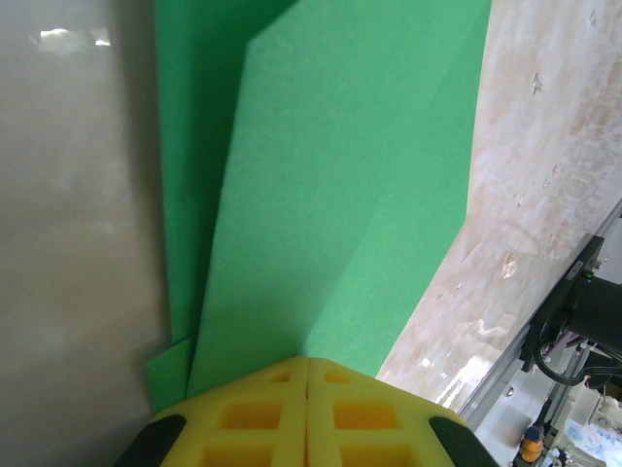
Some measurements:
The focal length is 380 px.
What's the distance from my viewpoint to the spot at (162,344)?
Answer: 2.4in
In this picture, how far from the camera is the spot at (448,49)?
Answer: 3.4in
distance the paper at pixel (340,195) and the spot at (212,350)
Answer: 1.5in
